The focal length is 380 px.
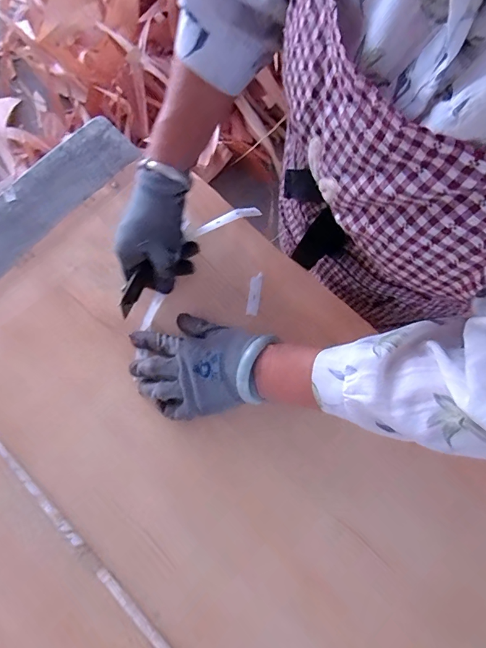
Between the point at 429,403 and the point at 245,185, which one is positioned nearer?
the point at 429,403

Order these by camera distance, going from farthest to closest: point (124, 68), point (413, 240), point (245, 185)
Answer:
point (245, 185) > point (124, 68) > point (413, 240)

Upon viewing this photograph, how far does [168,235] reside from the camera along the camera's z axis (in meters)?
0.393

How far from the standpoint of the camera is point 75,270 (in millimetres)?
462

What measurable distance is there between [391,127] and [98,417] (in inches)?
15.74

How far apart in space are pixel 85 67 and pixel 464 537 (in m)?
1.542

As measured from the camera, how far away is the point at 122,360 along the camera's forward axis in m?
0.452

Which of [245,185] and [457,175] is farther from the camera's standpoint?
[245,185]

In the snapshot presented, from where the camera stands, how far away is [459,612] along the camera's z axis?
0.432m

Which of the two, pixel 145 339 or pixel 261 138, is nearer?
pixel 145 339

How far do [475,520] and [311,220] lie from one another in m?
0.402

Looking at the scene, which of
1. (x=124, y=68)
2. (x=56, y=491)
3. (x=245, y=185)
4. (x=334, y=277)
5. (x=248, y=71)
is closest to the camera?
(x=248, y=71)

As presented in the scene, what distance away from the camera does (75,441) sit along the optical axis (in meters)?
0.430

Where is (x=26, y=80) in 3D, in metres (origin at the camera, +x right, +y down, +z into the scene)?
(-0.756, -0.851, 1.332)

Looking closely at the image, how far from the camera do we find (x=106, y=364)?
0.452 m

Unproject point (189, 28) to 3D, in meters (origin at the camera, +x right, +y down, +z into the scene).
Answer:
(-0.045, -0.251, 0.324)

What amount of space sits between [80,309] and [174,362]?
0.476 feet

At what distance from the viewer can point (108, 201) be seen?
47.8 cm

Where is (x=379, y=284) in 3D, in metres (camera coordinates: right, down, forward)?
(0.155, -0.044, 0.432)

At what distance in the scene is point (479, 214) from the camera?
20.6 cm

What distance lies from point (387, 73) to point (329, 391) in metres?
0.231

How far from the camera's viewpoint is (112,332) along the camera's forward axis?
0.456 meters

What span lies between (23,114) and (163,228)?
4.389ft
